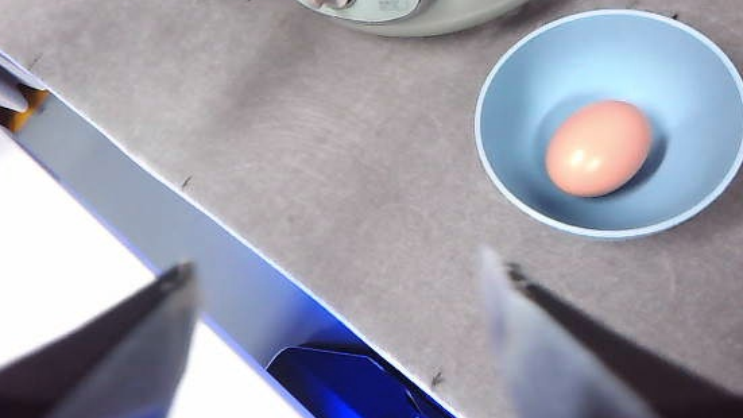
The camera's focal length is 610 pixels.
The left-right offset of the blue plate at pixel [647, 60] with respect to the end effector is 15.9 cm right.
From the hand camera's perspective, the blue plate is offset from the gripper centerline by 0.5 cm up.
To be level with the blue plate, the gripper must still advance 20.2 cm.
The forward distance from the fingertips along the tool axis to the egg is 17.0 cm.
